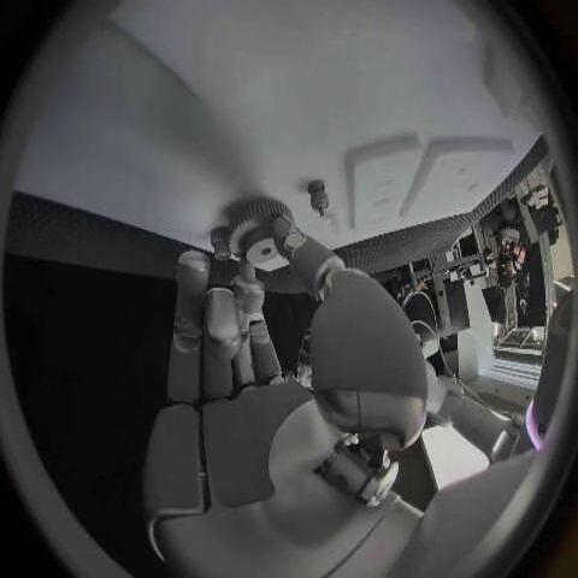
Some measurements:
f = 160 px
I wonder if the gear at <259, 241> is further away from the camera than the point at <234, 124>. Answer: yes
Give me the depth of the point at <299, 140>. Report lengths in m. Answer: About 0.075 m from the camera.
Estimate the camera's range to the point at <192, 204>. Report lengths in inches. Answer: Maybe 4.1 in.
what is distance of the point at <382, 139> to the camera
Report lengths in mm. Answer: Roughly 72 mm.
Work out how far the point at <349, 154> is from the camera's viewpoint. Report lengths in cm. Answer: The depth is 8.6 cm.
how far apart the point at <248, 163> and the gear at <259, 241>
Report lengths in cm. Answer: My estimate is 5.0 cm.
